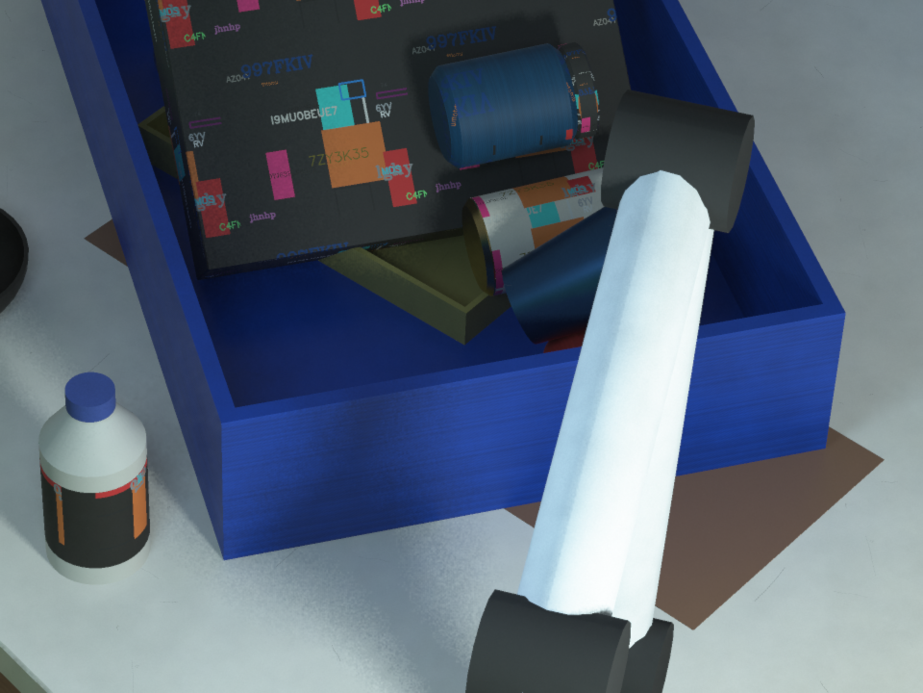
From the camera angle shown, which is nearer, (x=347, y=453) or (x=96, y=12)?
(x=347, y=453)

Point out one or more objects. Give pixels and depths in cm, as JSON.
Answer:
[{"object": "jar", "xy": [512, 103], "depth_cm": 229.2}]

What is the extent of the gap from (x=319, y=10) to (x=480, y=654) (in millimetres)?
818

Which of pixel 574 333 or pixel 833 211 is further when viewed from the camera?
pixel 833 211

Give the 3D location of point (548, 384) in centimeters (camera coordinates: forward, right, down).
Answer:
(215.6, 5.4, 2.3)

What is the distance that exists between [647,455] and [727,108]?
0.686 metres

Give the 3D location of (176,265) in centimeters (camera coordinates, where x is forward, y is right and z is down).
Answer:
(219.9, -17.9, -5.1)

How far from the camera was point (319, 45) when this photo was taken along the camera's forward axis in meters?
2.342

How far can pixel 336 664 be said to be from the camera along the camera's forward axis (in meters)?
2.122

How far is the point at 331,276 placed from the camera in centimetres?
237.0

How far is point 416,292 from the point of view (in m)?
2.328

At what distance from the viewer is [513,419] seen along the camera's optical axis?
2168mm

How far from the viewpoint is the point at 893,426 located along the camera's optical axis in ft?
7.507

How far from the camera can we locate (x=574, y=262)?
2197 mm

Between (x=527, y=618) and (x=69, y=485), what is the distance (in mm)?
549

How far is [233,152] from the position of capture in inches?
91.40
